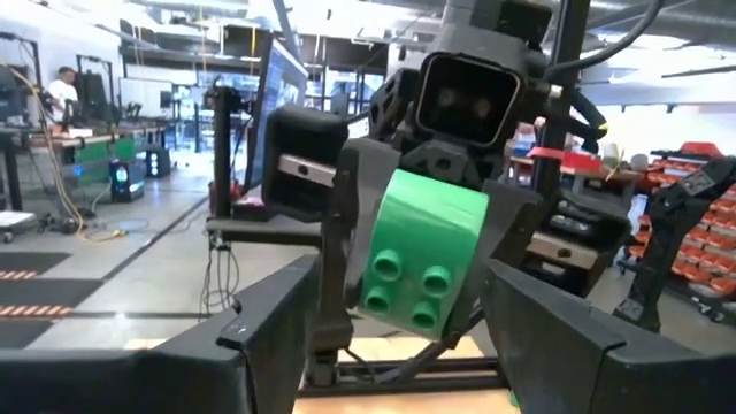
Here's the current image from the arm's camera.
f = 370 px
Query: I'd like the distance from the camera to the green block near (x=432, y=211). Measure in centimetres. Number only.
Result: 12
